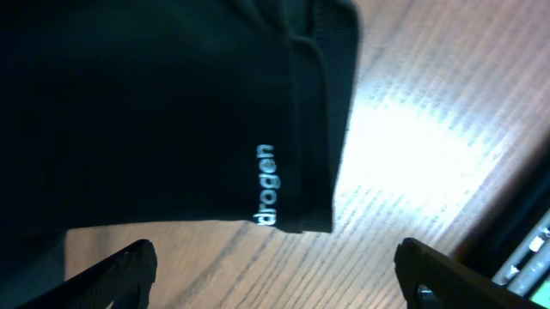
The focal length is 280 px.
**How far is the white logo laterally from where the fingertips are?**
2 millimeters left.

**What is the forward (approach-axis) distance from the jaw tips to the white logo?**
34 millimeters.

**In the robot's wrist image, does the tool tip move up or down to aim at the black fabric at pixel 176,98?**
Up.

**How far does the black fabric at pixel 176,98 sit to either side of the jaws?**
42 millimeters left.

